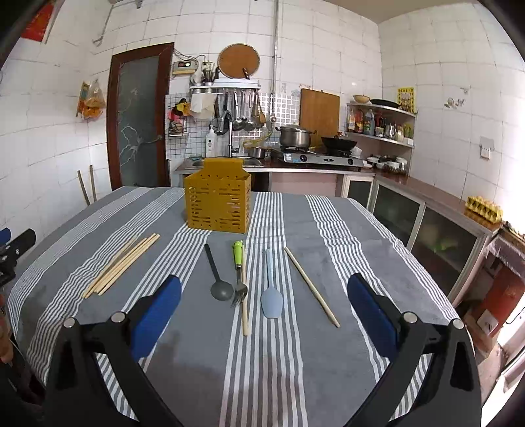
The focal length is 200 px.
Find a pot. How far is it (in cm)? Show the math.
Pixel: (295, 136)
Edge pixels: (279, 135), (310, 137)
Apparent size = √((310 - 279)² + (137 - 135)²) = 31 px
Real size ≈ 23.2 cm
Depth = focal length × real size / apparent size = 200 × 23.2 / 31 = 149.7 cm
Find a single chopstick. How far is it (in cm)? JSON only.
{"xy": [312, 286], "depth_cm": 31.2}
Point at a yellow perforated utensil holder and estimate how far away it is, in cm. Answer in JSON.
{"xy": [217, 204], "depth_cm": 46.1}
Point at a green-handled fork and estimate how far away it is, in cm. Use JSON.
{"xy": [239, 273], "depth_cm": 34.3}
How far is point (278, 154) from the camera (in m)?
1.465
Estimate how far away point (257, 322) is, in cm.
25.0
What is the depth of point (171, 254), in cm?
38.2
